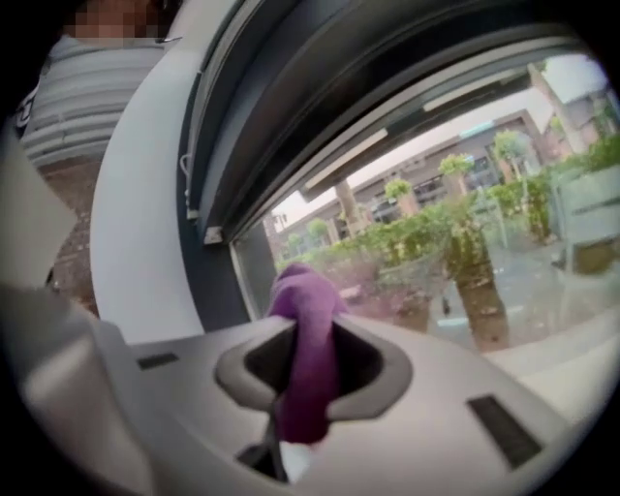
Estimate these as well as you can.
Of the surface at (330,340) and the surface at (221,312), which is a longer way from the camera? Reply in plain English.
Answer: Of the surface at (330,340) and the surface at (221,312), the one sitting further away is the surface at (221,312).
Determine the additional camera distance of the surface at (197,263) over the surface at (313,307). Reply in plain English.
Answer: The depth of the surface at (197,263) exceeds that of the surface at (313,307) by 185 millimeters.
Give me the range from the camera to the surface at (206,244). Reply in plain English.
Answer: Measured from the camera, the surface at (206,244) is 304 millimeters away.
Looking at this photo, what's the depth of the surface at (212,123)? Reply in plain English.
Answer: The surface at (212,123) appears at a camera distance of 102 millimeters.
